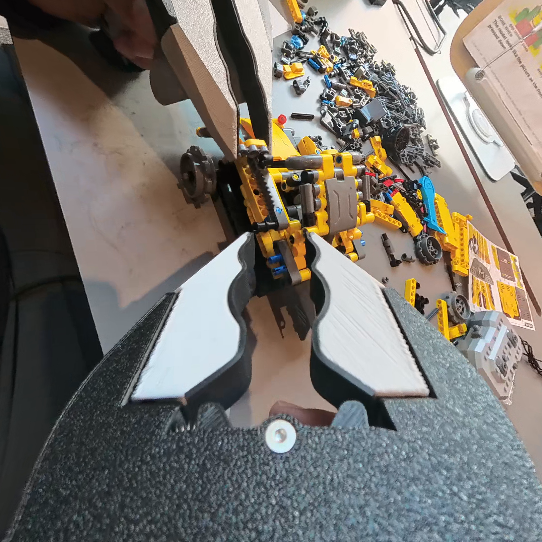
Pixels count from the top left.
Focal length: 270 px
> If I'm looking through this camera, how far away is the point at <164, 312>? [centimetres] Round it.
9 centimetres
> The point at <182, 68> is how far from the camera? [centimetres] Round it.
14 centimetres
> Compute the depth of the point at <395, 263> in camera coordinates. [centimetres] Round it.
29 centimetres
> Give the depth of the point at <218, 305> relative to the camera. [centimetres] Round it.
9 centimetres
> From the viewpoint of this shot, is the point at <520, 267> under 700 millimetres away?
yep
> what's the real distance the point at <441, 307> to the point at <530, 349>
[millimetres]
183 millimetres
